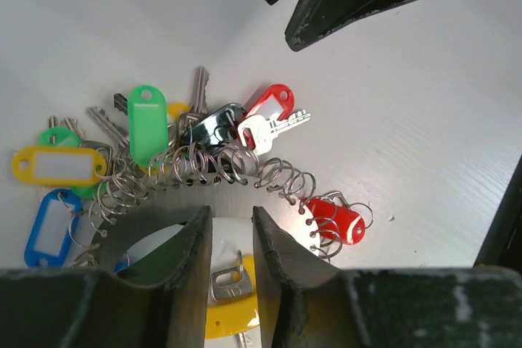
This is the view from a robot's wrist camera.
Do you know how wide the yellow tag near [51, 166] is in millimeters? Number only.
Answer: 21
